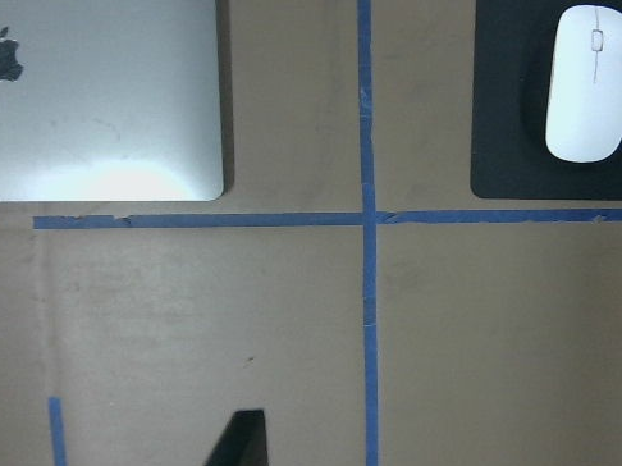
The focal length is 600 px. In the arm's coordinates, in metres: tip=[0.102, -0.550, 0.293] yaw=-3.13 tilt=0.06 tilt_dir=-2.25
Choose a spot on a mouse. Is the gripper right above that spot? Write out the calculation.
Mouse: pixel (594, 48)
Spot straight below the gripper: (400, 256)
Gap right in the image ≈ 0.139 m
Gap up in the image ≈ 0.148 m
Image right, in the arm's axes = (cos(yaw), sin(yaw)) = (cos(-3.13), sin(-3.13)) = (-1.000, -0.012)
Image up, in the arm's axes = (-sin(yaw), cos(yaw)) = (0.012, -1.000)
Move = gap right * image right + gap up * image up = 0.139 * (-1.000, -0.012) + 0.148 * (0.012, -1.000) = (-0.137, -0.150) m
New position = tip + move = (0.102, -0.550) + (-0.137, -0.150) = (-0.035, -0.700) m
Length of the move = sqrt((-0.137)^2 + (-0.150)^2) = 0.203 m
Lined up (within 0.02 m)? 0.203 >= 0.02, so no
